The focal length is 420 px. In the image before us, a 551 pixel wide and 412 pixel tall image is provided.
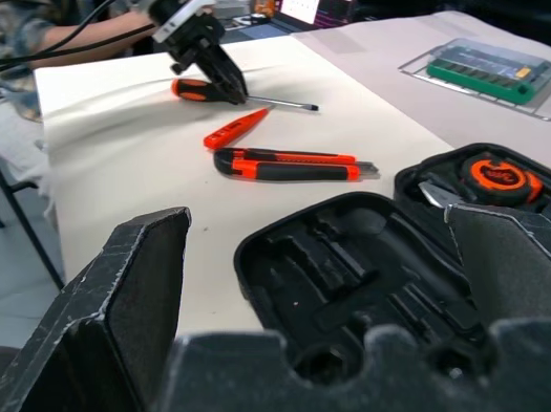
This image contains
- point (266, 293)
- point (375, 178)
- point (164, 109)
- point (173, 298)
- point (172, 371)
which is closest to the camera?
point (172, 371)

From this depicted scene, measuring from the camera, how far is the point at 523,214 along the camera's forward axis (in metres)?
0.08

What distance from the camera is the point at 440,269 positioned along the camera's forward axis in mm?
282

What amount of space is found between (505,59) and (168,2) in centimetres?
49.4

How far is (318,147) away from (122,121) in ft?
0.75

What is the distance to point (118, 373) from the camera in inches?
2.39

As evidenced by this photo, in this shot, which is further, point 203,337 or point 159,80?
point 159,80

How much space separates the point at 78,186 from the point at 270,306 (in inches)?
9.17

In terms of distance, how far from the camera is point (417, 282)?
279mm

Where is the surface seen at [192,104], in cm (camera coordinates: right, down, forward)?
(-10.3, -12.7, 52.0)

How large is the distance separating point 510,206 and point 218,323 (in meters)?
0.25

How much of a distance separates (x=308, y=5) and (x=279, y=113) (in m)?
0.60

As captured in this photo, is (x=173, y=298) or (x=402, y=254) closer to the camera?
(x=173, y=298)

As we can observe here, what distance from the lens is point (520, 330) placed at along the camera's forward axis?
5.0 centimetres

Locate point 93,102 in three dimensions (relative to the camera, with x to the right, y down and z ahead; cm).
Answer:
(-22.4, -12.9, 51.8)

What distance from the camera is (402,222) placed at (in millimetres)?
316

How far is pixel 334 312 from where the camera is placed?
26.4 centimetres

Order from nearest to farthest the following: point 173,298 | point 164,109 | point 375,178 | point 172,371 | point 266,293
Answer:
point 172,371 < point 173,298 < point 266,293 < point 375,178 < point 164,109

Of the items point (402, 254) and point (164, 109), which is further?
point (164, 109)

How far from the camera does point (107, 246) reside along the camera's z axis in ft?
0.23

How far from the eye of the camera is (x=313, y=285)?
0.28 meters

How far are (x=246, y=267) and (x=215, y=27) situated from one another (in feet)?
0.97

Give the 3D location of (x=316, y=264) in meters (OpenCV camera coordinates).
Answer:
(0.028, 0.040, 0.284)
